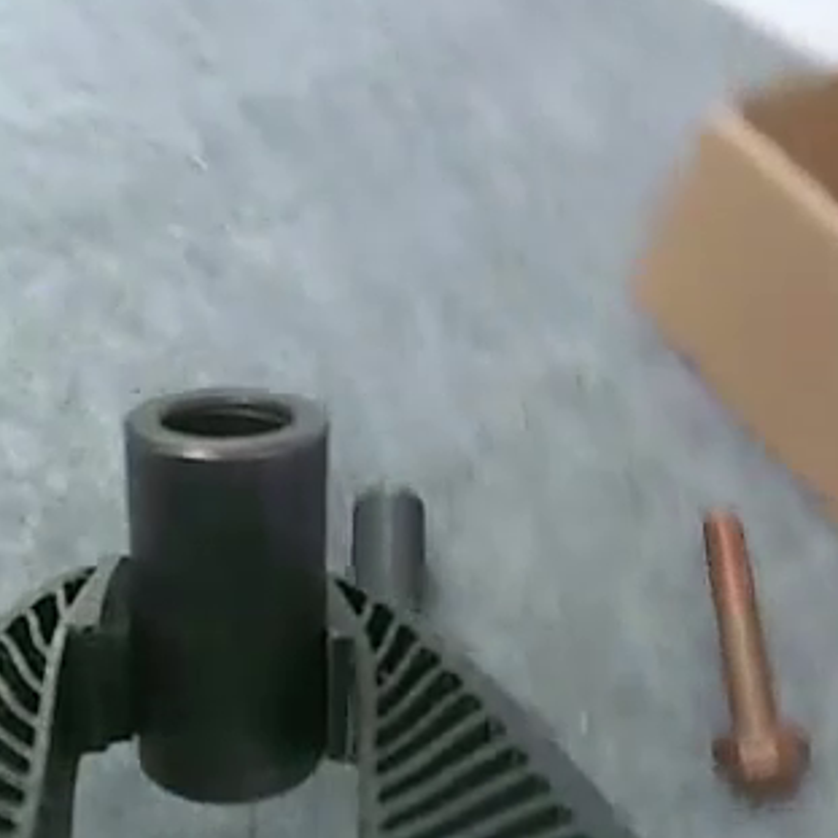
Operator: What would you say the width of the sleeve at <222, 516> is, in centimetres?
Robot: 1.9
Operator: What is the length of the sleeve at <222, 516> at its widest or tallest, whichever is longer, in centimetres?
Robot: 4.3
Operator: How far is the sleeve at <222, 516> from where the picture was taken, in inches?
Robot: 4.6
